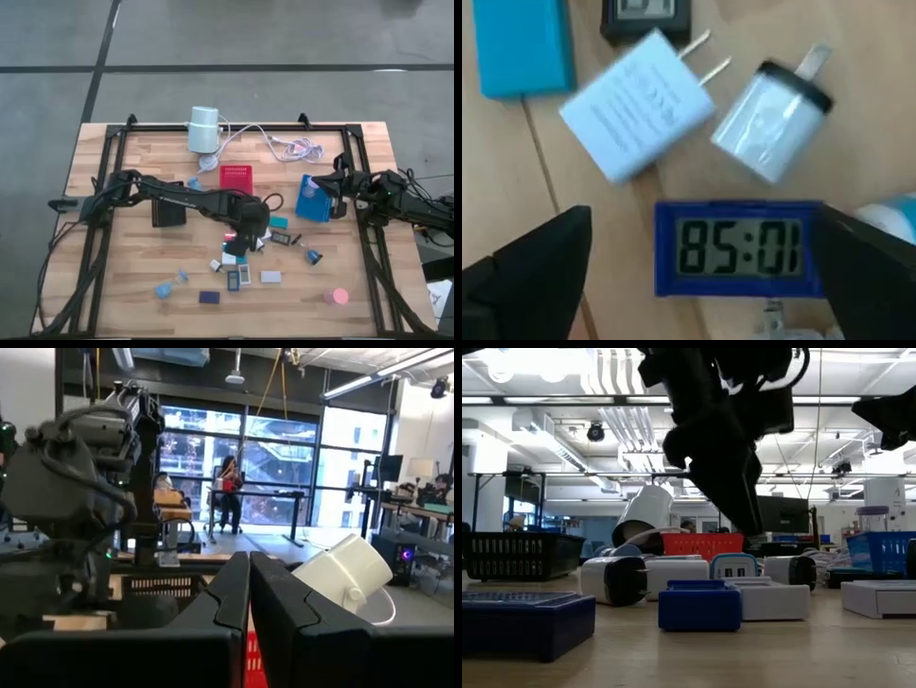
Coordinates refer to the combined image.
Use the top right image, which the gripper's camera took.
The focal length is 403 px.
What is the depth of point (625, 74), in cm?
14.1
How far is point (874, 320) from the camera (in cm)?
8.0
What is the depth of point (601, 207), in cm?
16.2
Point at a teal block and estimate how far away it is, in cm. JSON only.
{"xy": [522, 13], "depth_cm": 15.3}
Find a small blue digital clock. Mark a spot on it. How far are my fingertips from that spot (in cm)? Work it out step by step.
Where the fingertips would meet: pixel (704, 222), depth ≈ 11.0 cm
Small blue digital clock: pixel (738, 249), depth ≈ 14.1 cm
Ahead = object depth − fingertip depth = 14.1 − 11.0 = 3.1 cm
Right of the fingertips ≈ 1.5 cm
Down from the fingertips ≈ 1.5 cm
Distance = √(ahead² + right² + down²) = √(3.1² + 1.5² + 1.5²) = 3.8 cm
